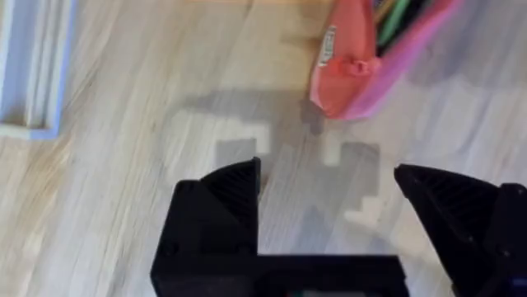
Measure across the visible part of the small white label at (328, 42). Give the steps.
Real size: about 3.9 cm
Endpoints: (324, 65), (332, 25)
Size in the image = sqrt((332 - 324)^2 + (65 - 25)^2) = 41 px
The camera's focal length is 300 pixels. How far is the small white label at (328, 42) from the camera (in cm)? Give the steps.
Distance from the camera = focal length * real size / size in the image = 300 * 3.9 / 41 = 28.5 cm
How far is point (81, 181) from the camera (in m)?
0.353
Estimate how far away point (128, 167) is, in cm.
35.2
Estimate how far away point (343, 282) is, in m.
0.098
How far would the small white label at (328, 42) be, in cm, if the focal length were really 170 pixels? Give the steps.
Distance from the camera = focal length * real size / size in the image = 170 * 3.9 / 41 = 16.2 cm
